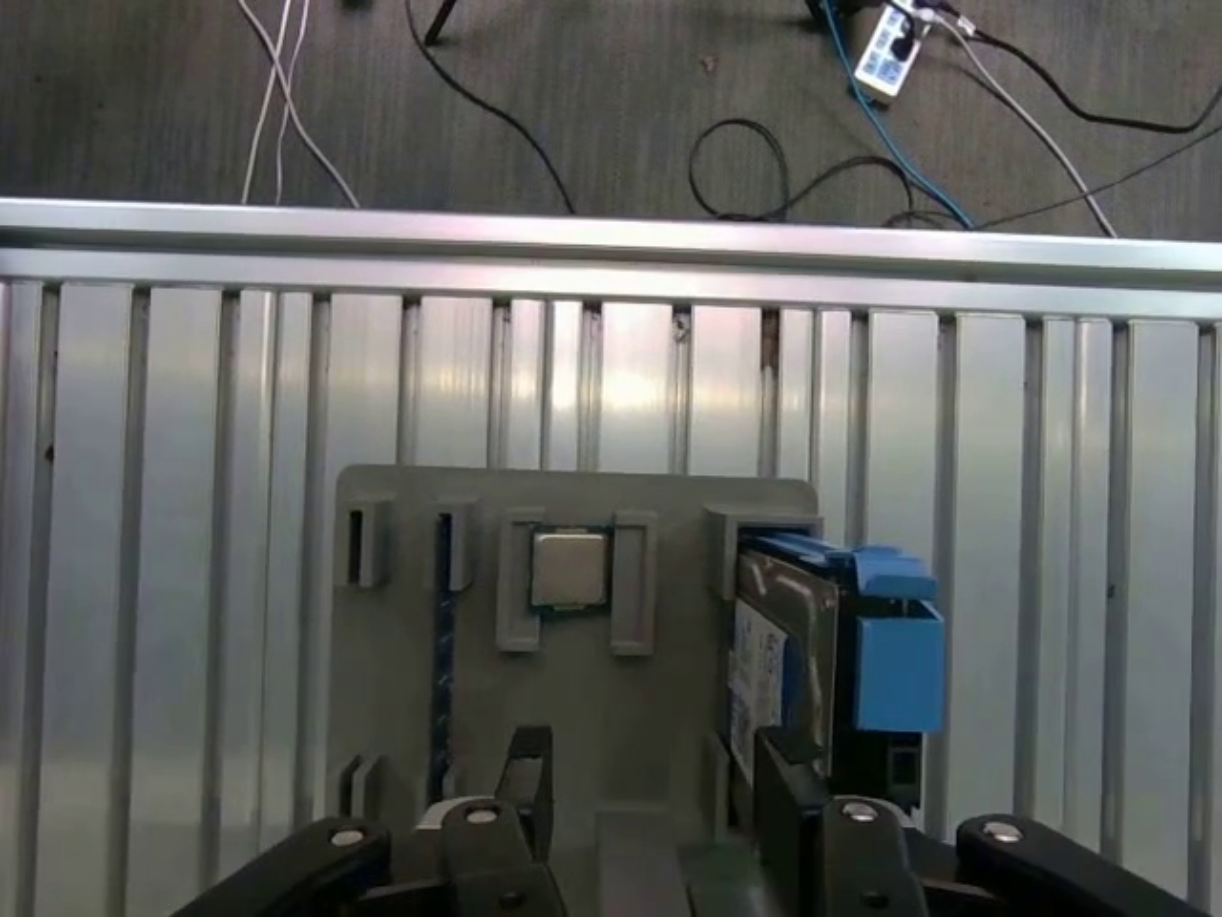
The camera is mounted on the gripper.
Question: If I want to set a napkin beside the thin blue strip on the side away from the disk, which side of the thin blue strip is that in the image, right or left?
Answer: left

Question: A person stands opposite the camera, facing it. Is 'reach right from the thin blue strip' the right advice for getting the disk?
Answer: no

